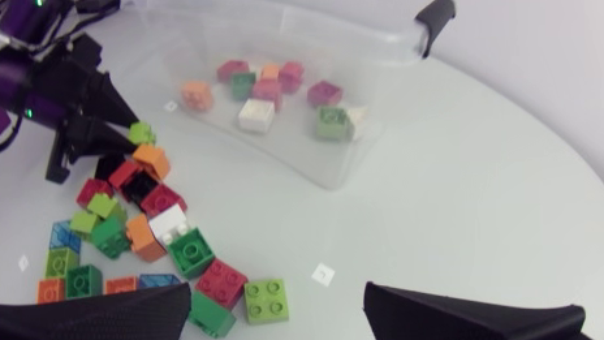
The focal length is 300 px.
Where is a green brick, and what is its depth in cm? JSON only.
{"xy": [264, 296], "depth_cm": 22.1}
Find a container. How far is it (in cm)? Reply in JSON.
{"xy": [210, 29], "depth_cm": 19.4}
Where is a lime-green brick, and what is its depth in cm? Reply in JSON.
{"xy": [63, 259], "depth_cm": 23.7}
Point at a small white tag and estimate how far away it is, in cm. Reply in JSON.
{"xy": [323, 275], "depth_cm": 24.9}
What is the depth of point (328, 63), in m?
0.163
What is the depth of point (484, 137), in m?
0.333
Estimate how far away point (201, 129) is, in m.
0.338
